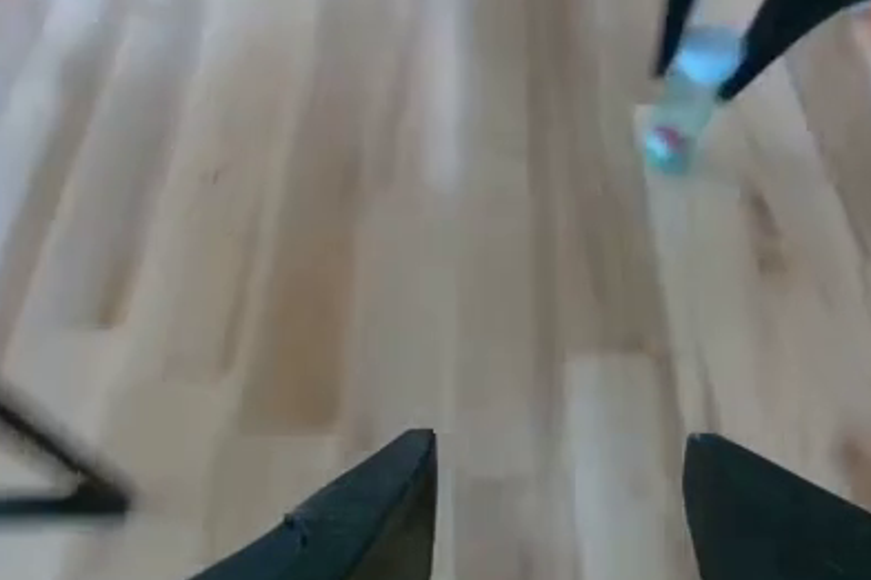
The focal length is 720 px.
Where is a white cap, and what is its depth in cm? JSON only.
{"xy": [709, 54], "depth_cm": 29.0}
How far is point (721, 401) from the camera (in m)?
0.28
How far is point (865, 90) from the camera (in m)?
0.37
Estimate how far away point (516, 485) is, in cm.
26.1
